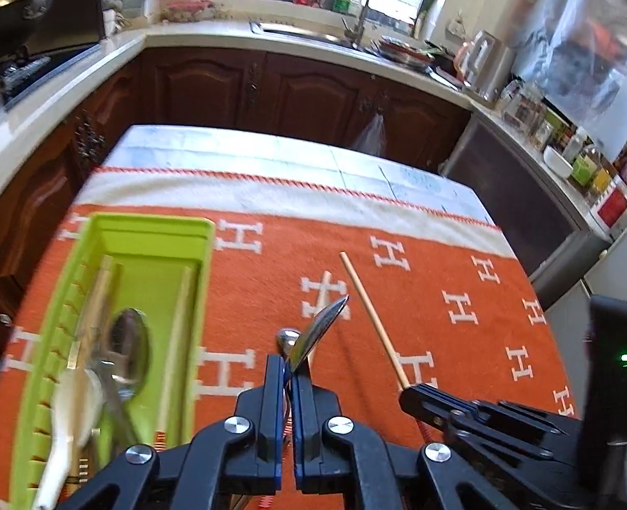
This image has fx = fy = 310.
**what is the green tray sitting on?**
It's sitting on the orange cloth with white H shapes that covers the table.

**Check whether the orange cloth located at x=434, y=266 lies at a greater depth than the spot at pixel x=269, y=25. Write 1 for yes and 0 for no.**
0

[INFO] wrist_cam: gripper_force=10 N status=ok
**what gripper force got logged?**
10 N

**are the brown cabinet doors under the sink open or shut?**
The cabinet doors are shut.

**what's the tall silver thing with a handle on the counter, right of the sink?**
It looks like a metal electric kettle or jug.

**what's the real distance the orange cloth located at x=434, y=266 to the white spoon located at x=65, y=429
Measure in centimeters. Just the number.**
40.9

